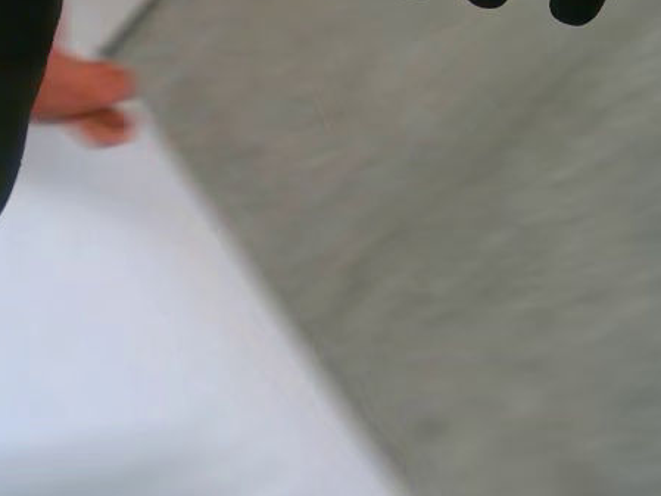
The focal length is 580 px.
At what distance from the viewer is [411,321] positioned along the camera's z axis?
2.158ft

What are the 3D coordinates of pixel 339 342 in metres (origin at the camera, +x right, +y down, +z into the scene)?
(0.010, 0.108, 0.686)

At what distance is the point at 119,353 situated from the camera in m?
0.46

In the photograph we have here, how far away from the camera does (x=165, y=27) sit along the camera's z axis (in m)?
0.88

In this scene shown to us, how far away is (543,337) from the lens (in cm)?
60.4

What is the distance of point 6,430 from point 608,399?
0.51 m

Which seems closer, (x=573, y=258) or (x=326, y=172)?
(x=573, y=258)

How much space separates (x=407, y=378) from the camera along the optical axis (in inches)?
25.57

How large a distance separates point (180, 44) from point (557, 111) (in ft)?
1.81

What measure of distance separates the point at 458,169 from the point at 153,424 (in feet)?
1.38

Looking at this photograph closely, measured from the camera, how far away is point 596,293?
592 millimetres

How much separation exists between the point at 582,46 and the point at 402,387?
425 mm

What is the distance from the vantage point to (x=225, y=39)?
0.83m

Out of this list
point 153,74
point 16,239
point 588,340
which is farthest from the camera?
point 153,74

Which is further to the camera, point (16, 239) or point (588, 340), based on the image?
point (588, 340)

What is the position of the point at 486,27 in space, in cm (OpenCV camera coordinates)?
(18.6, -26.3, 67.9)

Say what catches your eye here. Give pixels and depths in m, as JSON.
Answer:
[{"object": "white table", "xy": [64, 412], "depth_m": 0.381}]

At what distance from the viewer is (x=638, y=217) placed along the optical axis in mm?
588
